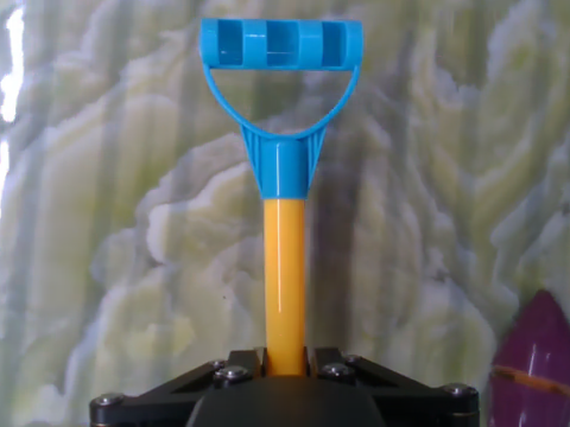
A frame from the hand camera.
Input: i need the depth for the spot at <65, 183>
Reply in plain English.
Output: Roughly 29.7 centimetres.
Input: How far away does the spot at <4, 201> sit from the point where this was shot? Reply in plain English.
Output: Close to 29.6 centimetres.
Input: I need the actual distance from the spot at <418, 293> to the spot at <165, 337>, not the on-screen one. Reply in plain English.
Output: I'd say 14.2 centimetres.
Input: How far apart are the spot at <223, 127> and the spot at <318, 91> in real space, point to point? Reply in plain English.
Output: My estimate is 5.7 centimetres.
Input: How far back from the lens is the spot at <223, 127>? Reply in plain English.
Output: Roughly 30.1 centimetres.
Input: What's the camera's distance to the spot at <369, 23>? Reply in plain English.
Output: It's about 30.5 centimetres away.
